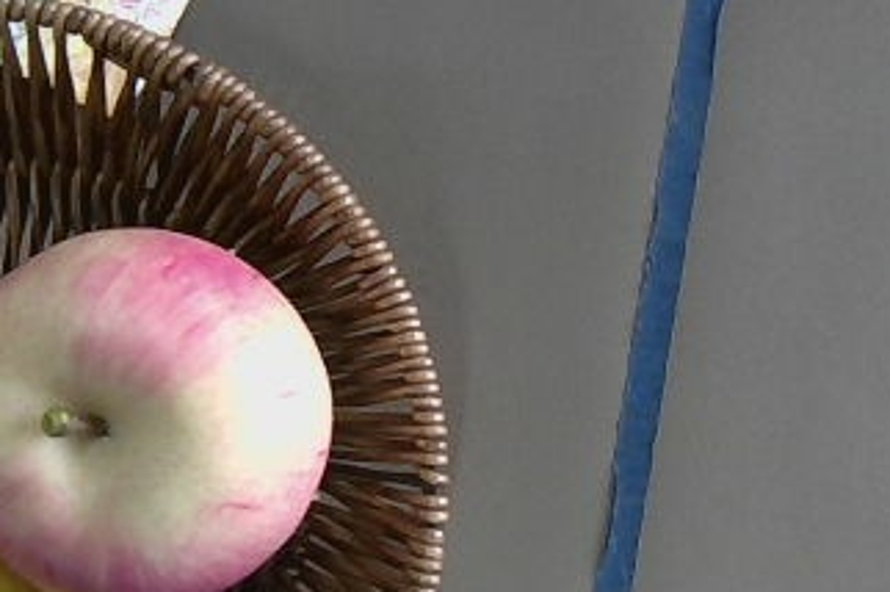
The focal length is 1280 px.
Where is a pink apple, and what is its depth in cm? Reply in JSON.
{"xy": [134, 410], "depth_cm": 25.2}
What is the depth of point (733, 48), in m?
0.334
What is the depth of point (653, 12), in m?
0.334
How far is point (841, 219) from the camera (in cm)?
33.5
